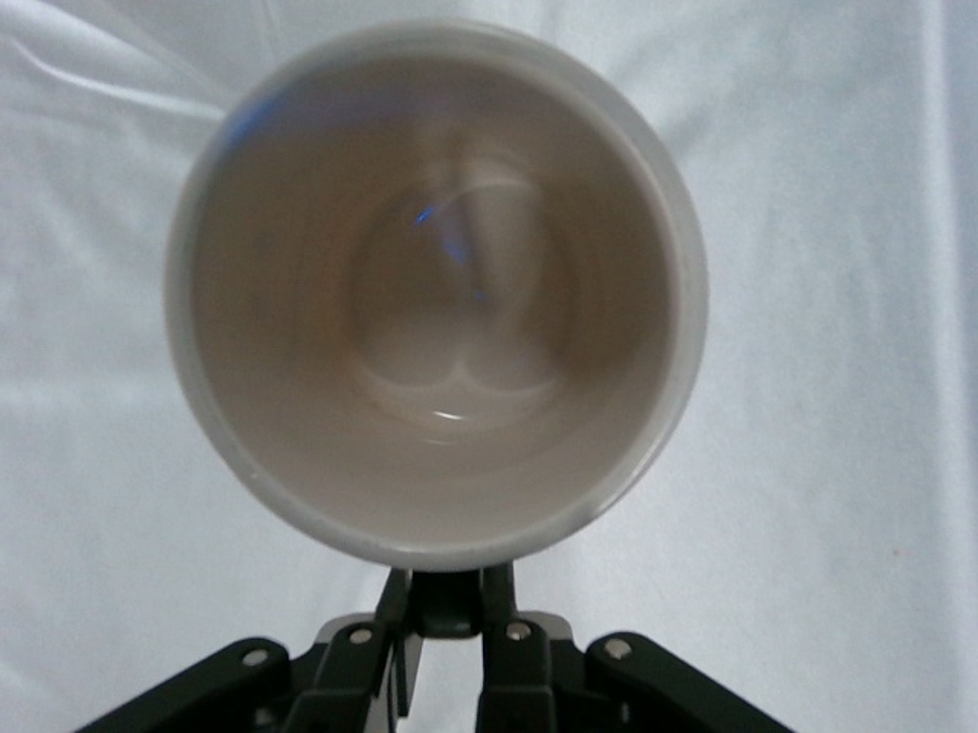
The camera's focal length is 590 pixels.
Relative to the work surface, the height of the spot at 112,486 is 0 millimetres.
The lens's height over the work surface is 286 millimetres.
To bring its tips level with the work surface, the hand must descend 130 millimetres.
